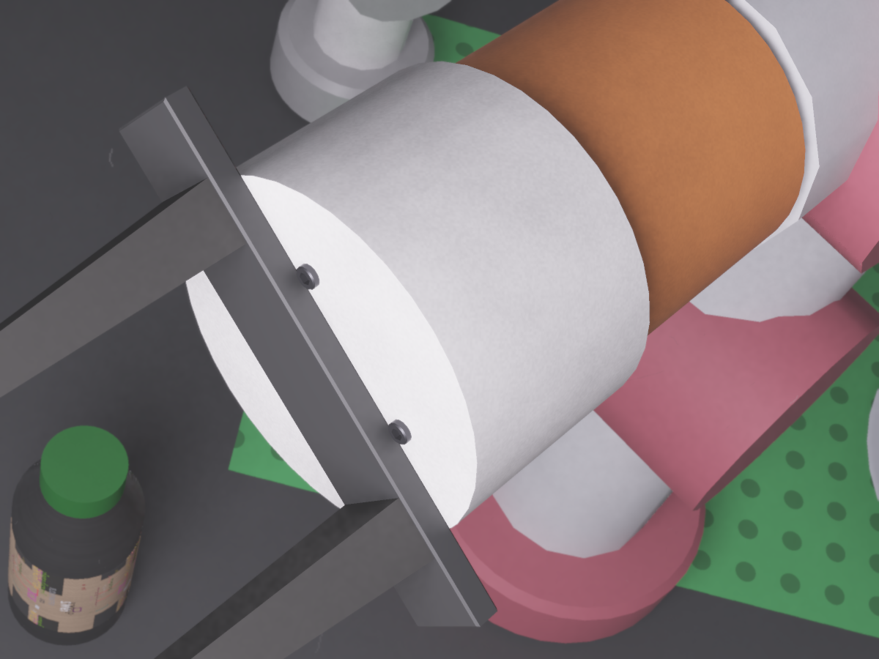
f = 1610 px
Which has the lower depth value, the bottle at pixel (74, 537) or pixel (57, 427)? Tell me briefly.

Should be the bottle at pixel (74, 537).

Let me know whether pixel (46, 638) is farther from the camera than 1 metre.

No

Of pixel (86, 640) and pixel (817, 271), which lies nearer to the camera? Tell me briefly.

Looks like pixel (817, 271).

